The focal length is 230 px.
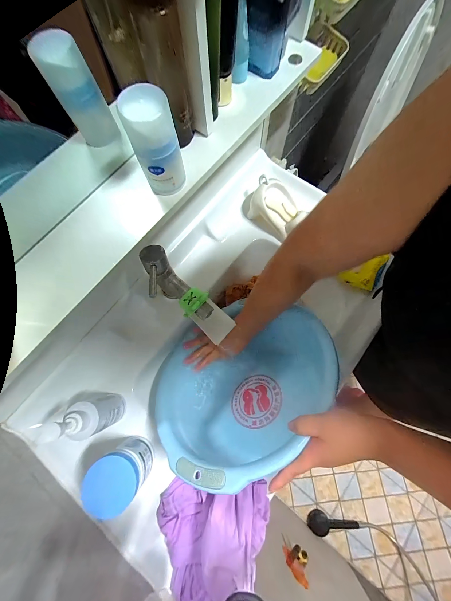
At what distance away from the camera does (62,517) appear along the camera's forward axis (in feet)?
1.188

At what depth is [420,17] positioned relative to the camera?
52.7cm

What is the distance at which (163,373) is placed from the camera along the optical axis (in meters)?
0.526

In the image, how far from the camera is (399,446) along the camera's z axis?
0.819ft

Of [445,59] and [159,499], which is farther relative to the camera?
[445,59]

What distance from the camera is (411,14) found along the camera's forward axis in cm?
73.3

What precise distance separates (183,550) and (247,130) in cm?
67.8

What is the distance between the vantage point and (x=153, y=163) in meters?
0.238

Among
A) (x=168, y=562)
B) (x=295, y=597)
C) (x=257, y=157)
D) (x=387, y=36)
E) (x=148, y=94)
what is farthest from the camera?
(x=387, y=36)

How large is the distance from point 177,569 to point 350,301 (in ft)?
1.929

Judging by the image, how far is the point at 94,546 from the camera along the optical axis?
360 millimetres

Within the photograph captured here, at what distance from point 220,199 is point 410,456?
1.809 feet

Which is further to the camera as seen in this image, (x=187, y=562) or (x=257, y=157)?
(x=257, y=157)

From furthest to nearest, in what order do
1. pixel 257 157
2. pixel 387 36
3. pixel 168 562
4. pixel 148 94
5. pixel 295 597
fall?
1. pixel 387 36
2. pixel 295 597
3. pixel 257 157
4. pixel 168 562
5. pixel 148 94

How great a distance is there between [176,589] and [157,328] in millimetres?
435

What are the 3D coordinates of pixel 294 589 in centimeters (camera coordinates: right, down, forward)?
(18.9, 79.7, 63.3)

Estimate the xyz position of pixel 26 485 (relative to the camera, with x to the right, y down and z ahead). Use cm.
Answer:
(-31.5, 29.3, 36.1)

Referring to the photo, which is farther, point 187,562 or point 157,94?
point 187,562

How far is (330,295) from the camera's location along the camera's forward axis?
52.3 centimetres

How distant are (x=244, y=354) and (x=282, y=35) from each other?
54.6 centimetres

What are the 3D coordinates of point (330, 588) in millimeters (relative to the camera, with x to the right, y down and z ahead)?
(337, 924, 736)

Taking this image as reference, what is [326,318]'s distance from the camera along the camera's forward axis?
0.517 m

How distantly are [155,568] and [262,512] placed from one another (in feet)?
0.652
